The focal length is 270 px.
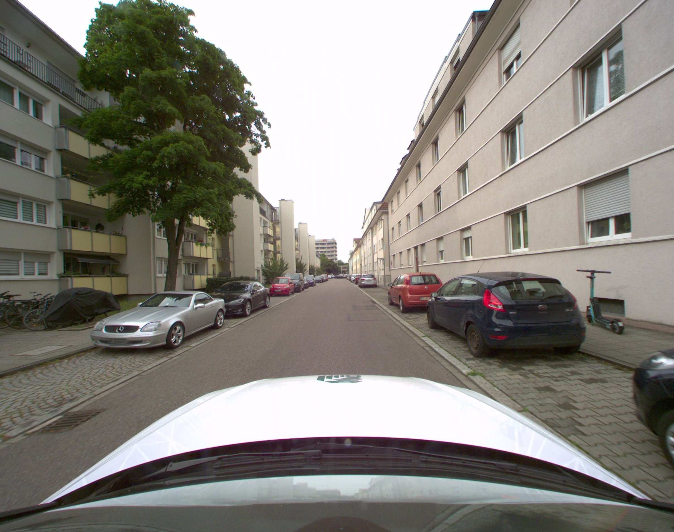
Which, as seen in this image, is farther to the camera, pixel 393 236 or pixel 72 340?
pixel 393 236

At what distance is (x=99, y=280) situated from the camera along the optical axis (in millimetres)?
16583

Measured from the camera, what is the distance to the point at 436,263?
55.9 ft

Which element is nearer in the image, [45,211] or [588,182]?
[588,182]

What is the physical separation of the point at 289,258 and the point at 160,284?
110 feet

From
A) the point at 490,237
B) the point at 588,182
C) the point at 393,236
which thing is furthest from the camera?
the point at 393,236

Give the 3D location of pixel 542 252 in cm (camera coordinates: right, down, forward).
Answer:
(616, -40, 818)

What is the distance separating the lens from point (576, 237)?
705 centimetres

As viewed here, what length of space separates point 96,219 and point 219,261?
462 inches

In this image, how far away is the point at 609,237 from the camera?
251 inches

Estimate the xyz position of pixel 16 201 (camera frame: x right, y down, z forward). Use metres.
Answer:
(-15.80, -3.14, 13.34)

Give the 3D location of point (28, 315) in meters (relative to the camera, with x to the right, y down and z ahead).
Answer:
(-10.27, 1.64, 8.90)

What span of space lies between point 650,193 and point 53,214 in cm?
2371

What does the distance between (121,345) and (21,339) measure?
12.1ft

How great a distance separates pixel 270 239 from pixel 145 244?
32235 millimetres

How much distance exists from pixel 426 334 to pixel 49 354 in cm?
823

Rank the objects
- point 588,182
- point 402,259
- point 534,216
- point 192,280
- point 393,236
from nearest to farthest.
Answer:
point 588,182
point 534,216
point 192,280
point 402,259
point 393,236

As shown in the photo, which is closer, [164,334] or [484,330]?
[484,330]

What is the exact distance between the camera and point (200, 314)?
762 centimetres

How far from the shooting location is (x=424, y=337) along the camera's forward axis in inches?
249

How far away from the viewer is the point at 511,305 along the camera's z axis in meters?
4.33

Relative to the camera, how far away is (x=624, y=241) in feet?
19.2

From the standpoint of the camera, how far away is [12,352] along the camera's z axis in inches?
225
